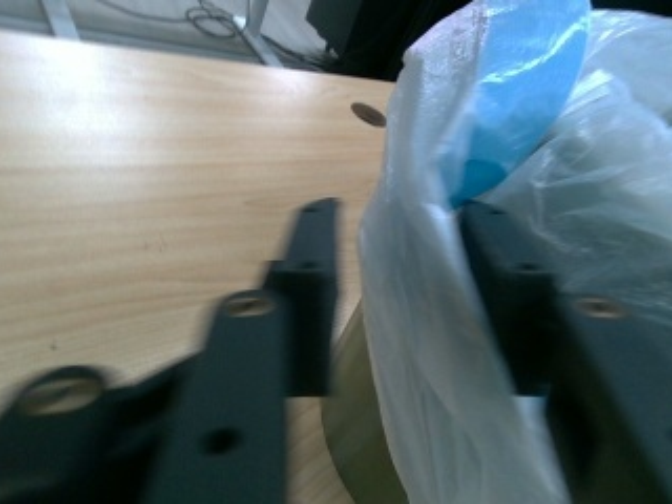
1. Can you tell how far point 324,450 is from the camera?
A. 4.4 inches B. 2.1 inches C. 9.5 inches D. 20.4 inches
C
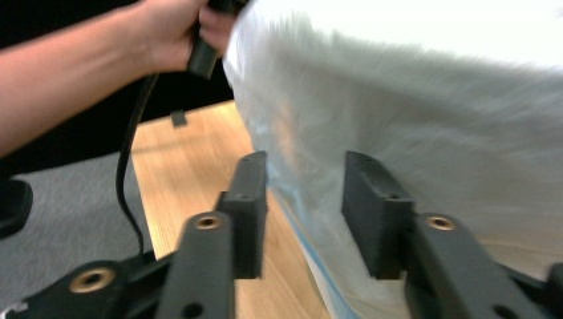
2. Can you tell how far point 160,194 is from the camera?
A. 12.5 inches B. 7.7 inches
A
